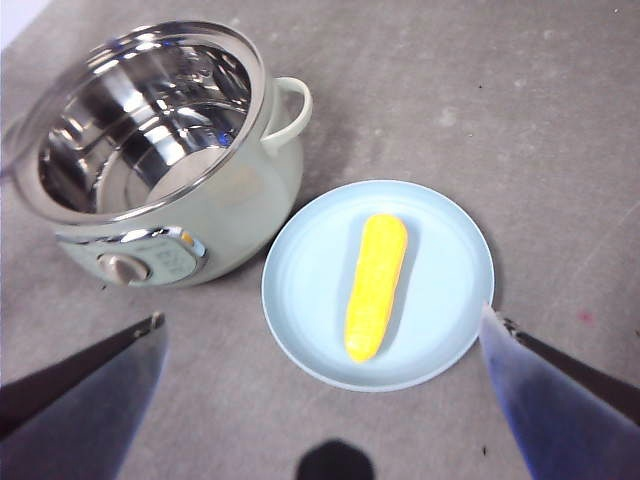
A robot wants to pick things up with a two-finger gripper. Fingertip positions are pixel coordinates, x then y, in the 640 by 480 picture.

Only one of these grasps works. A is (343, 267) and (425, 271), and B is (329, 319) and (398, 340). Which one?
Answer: A

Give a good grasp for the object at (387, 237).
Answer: [[348, 277], [412, 285]]

